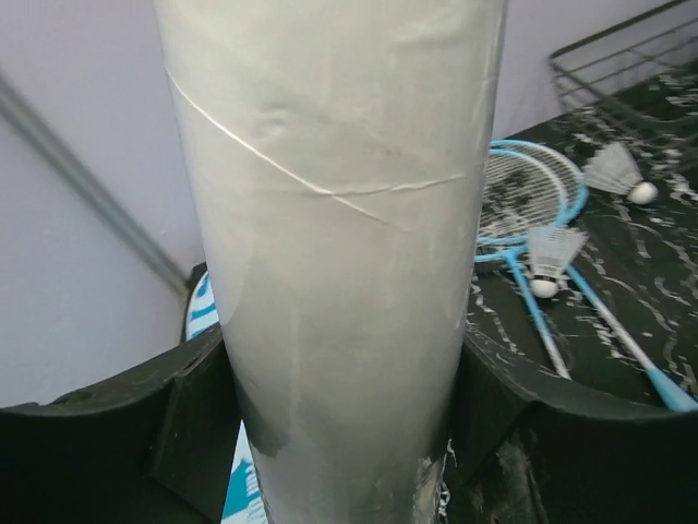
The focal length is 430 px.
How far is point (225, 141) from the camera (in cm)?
7.0
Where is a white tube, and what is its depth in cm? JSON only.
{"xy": [335, 119], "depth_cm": 6.4}
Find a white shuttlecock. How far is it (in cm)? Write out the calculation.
Position in the image: (612, 171)
Edges: (597, 153), (635, 204)
Size in pixels = √((635 − 597)² + (204 − 153)²) = 64 px
Real size ≈ 7.7 cm
Depth = focal length × real size / size in pixels = 430 × 7.7 / 64 = 51.7 cm
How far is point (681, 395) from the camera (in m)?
0.349
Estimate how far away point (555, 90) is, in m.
0.668
